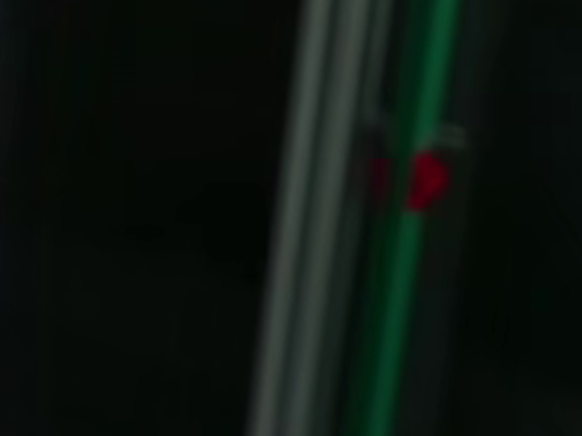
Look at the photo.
Prompt: What depth does the camera see the green strip at (432, 87) at?
Response: 224 centimetres.

Prompt: How much distance separates the camera from the point at (548, 432)?
Response: 252 centimetres.

Prompt: what is distance of the point at (369, 31) to the camera
Response: 224 centimetres.

Prompt: If I'm looking through this camera, how far away is the point at (256, 9)?
Response: 234 centimetres.

Prompt: What's the distance from my viewpoint to the point at (467, 434)?
Response: 257 centimetres.

Prompt: Give me the depth of the point at (128, 225).
Response: 256 centimetres.

